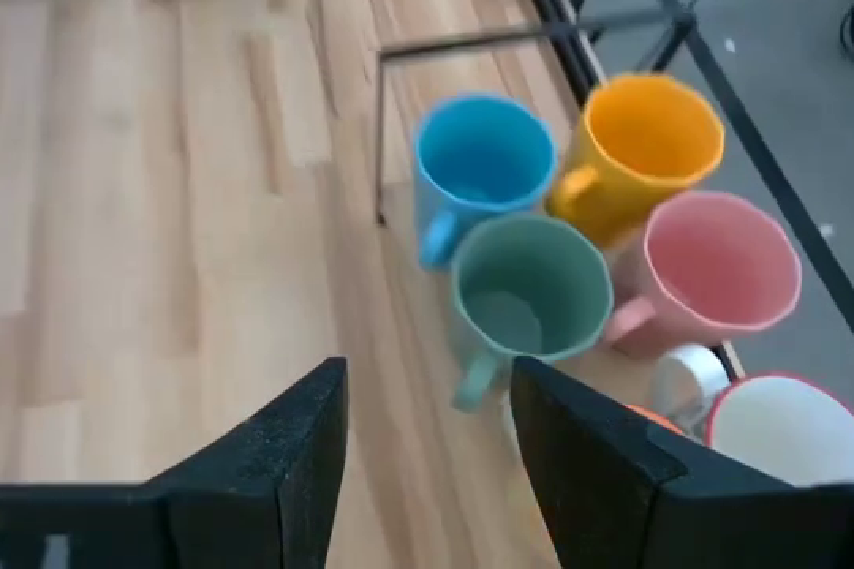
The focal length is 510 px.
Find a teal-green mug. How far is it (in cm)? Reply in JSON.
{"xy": [529, 271], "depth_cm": 32.5}
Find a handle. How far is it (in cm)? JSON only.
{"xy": [483, 365], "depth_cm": 27.6}
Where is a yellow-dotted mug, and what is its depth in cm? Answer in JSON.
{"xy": [646, 150], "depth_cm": 36.0}
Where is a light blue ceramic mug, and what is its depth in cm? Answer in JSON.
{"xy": [487, 152], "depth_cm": 35.2}
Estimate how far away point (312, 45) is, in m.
0.535
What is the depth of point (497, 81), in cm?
52.2
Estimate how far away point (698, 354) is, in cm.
26.9
